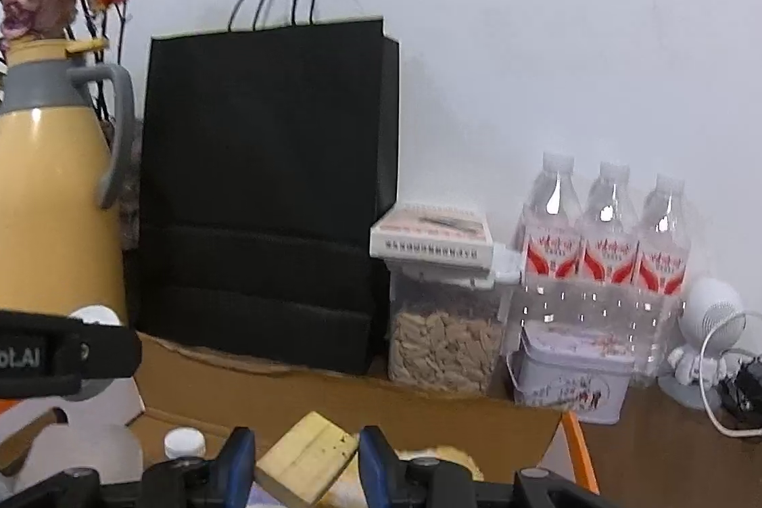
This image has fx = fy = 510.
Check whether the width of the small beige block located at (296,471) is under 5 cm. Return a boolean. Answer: True
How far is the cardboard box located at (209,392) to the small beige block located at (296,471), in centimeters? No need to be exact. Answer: Estimated: 24 cm.
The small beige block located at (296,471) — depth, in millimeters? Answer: Close to 136 mm.
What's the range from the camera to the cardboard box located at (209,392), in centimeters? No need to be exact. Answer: About 36 cm from the camera.
